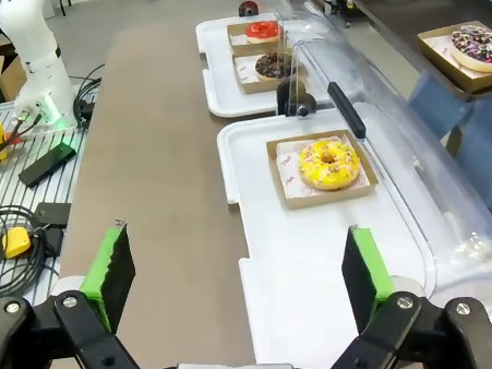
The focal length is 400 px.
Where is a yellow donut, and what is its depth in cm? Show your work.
Position in the image: (330, 164)
Opposite edges: (299, 165), (359, 165)
Span in pixels = 359 − 299 = 60 px
Physical span ≈ 9.2 cm
Depth = focal length × physical span / span in pixels = 400 × 9.2 / 60 = 61.3 cm
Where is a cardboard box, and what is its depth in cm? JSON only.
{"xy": [356, 191], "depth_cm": 54.7}
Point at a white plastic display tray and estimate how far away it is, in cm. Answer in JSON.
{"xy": [298, 304], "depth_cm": 43.7}
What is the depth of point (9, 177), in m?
0.91
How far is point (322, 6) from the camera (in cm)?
321.3
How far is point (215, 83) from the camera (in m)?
0.85
